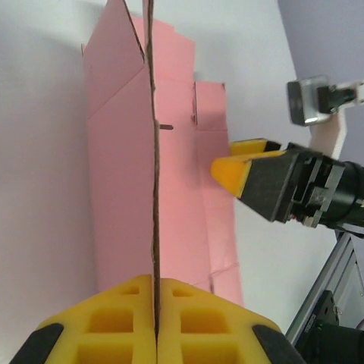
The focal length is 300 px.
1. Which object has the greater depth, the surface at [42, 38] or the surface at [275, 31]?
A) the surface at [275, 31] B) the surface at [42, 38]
A) the surface at [275, 31]
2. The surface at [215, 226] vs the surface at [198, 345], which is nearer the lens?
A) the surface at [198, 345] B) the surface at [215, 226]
A) the surface at [198, 345]
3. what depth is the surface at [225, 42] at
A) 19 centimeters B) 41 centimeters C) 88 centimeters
B) 41 centimeters
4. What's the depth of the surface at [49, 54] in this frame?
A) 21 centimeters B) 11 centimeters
A) 21 centimeters
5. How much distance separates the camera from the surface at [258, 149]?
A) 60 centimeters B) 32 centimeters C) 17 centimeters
B) 32 centimeters
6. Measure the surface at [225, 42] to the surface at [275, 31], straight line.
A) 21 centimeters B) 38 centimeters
A) 21 centimeters
